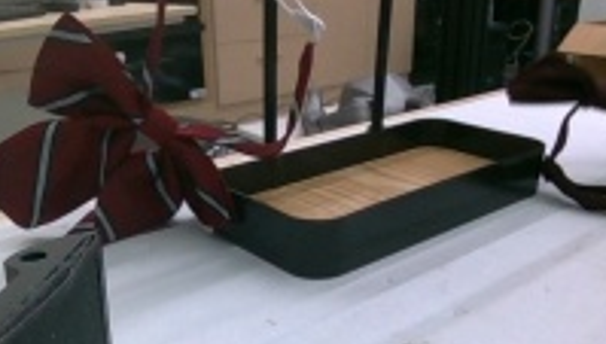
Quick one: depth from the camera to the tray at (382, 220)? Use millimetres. 320 mm
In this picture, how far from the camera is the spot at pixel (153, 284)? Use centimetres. 30.8 cm
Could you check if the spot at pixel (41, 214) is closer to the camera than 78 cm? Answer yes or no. yes
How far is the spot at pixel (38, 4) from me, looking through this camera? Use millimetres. 1654 mm
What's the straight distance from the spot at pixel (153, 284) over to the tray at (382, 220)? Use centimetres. 11.3 cm
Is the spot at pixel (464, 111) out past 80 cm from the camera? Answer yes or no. no
